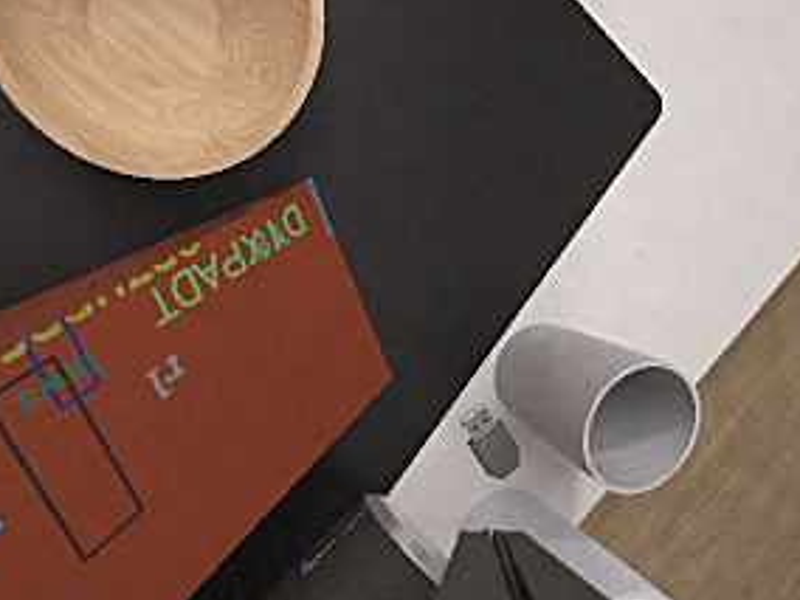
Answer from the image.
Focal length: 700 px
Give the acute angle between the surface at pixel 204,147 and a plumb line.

Approx. 33 deg

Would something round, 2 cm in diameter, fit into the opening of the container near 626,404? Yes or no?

Yes

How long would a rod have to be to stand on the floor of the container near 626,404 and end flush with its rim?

Approx. 6 cm

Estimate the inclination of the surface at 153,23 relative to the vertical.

Approx. 90 deg

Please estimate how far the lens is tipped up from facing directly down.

Approx. 24 deg

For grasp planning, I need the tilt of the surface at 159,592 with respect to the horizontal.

Approx. 37 deg

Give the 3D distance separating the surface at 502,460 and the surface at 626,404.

Approx. 6 cm

